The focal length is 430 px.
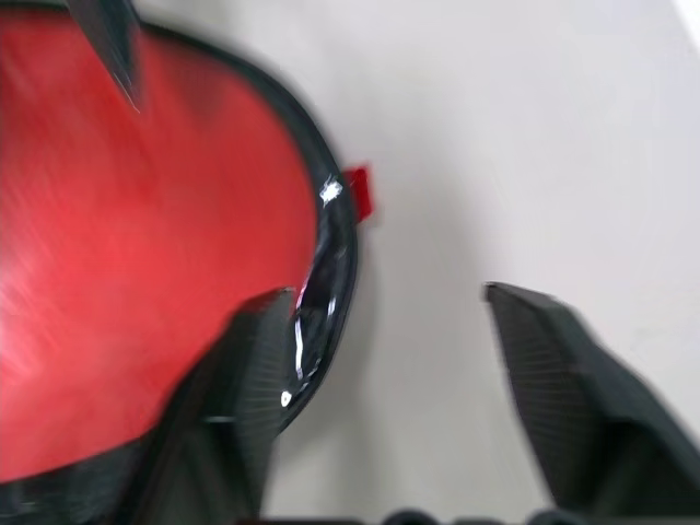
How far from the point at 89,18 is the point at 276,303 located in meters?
0.096

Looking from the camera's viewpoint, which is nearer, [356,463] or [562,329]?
[562,329]

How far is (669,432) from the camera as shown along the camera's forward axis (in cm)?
6.2

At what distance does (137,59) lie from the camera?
12.0 centimetres

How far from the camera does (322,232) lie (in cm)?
15.8

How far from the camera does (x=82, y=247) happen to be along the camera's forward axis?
0.155 metres

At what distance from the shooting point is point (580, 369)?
0.223ft

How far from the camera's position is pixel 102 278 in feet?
0.503

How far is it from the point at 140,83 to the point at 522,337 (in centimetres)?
12.1

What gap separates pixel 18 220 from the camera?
15.2 centimetres

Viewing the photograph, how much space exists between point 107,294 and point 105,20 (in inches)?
3.45

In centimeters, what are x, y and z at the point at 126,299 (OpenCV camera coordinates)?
(-7.8, 1.3, 15.2)

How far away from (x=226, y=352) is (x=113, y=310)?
0.099 m

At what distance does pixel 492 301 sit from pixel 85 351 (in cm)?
12.8

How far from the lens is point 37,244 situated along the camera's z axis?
151 mm

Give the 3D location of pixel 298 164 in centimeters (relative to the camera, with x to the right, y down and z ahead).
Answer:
(-1.8, -3.8, 16.6)

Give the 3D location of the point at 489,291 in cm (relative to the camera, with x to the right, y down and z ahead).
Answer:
(3.6, 0.7, 10.7)

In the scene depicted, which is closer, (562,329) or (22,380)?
(562,329)

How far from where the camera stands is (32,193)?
155 millimetres
